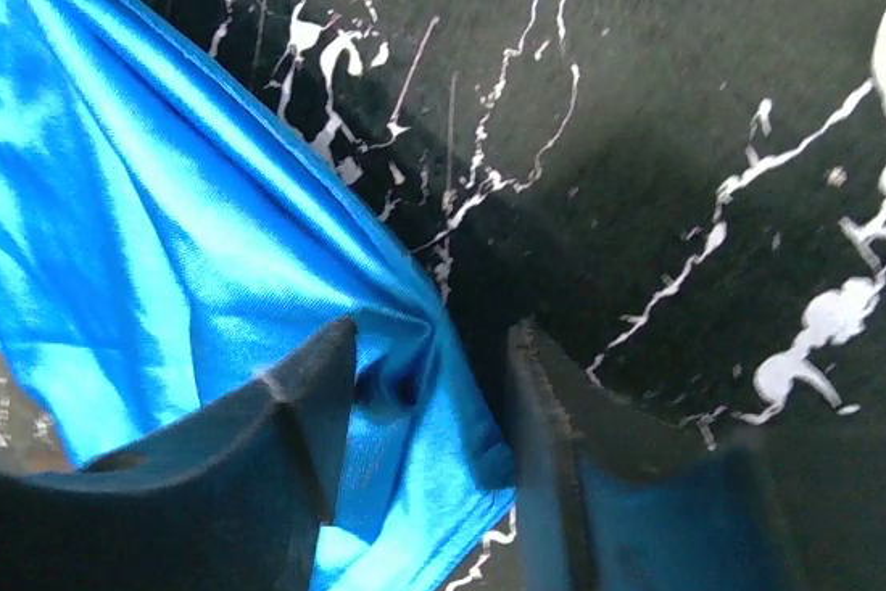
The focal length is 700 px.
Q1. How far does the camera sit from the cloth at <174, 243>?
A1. 191 mm

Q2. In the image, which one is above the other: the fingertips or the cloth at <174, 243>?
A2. the cloth at <174, 243>

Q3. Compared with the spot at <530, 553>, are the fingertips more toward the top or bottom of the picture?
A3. top

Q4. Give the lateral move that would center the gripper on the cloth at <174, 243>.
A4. 71 mm left

